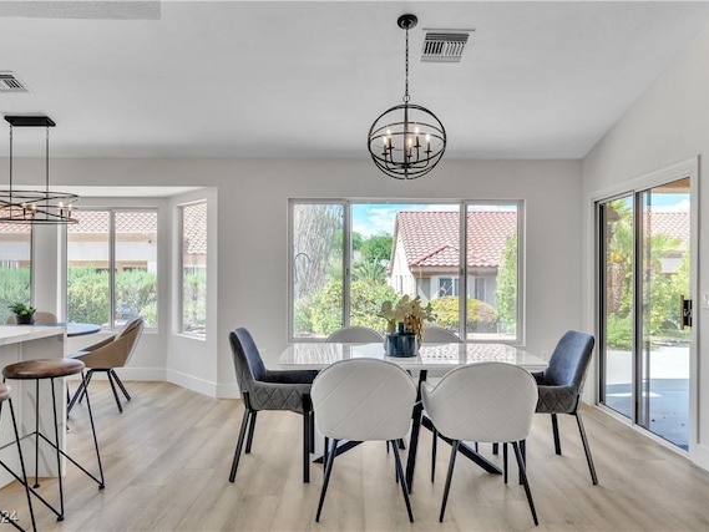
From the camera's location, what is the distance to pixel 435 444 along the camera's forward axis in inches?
119

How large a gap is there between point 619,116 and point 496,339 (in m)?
2.31

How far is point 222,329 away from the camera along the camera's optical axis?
4.87m

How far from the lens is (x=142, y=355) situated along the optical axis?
562cm

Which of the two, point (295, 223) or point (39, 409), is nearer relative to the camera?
point (39, 409)

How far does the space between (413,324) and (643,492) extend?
5.24ft

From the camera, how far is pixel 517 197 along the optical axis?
16.3ft

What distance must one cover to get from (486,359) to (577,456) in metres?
1.05

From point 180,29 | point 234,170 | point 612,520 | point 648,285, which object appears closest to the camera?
point 612,520

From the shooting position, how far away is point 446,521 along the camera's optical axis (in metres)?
2.47

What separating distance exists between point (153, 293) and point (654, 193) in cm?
505

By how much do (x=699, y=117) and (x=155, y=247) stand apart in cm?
521

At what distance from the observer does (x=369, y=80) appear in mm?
3674

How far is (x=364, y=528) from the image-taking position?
2386 millimetres

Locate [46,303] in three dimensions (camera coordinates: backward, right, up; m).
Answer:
(-5.46, -3.44, -0.42)

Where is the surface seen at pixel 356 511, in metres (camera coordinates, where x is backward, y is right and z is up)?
(-2.56, 0.01, -1.27)

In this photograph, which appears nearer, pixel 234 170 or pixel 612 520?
pixel 612 520

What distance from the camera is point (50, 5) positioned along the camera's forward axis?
2.84 metres

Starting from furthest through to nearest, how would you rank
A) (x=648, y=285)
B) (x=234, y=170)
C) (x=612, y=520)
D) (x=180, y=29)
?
(x=234, y=170), (x=648, y=285), (x=180, y=29), (x=612, y=520)

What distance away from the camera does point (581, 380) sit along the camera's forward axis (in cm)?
298

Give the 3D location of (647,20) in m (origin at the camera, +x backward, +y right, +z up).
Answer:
(-3.14, 1.84, 1.55)

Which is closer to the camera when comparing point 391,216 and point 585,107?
point 585,107

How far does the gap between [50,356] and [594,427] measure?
4.00 m
